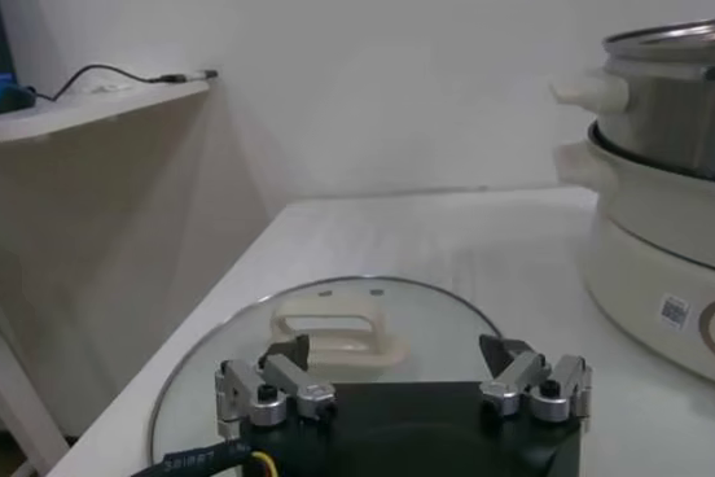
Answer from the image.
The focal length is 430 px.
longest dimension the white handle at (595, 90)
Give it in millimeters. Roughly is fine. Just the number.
51

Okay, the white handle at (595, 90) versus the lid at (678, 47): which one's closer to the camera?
lid

